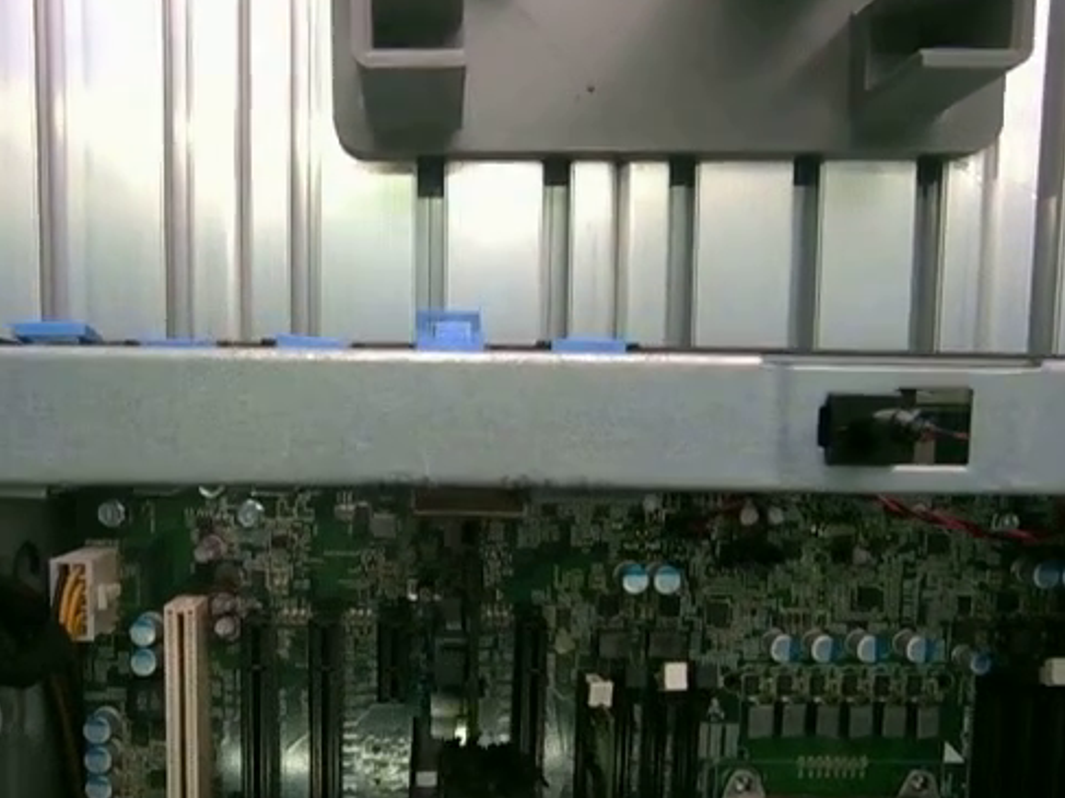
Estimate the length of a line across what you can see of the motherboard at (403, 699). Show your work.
Real span: about 27.2 cm
Edge pixels: (85, 694), (972, 709)
Span in the image = sqrt((972 - 85)^2 + (709 - 694)^2) = 887 px
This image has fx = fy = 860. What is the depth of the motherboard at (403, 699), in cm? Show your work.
Depth = focal length * real span / span in the image = 860 * 27.2 / 887 = 26.4 cm
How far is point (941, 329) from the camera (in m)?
0.28
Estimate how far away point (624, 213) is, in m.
0.27
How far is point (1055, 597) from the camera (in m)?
0.26
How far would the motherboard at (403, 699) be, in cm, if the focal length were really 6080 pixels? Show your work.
Depth = focal length * real span / span in the image = 6080 * 27.2 / 887 = 186.4 cm
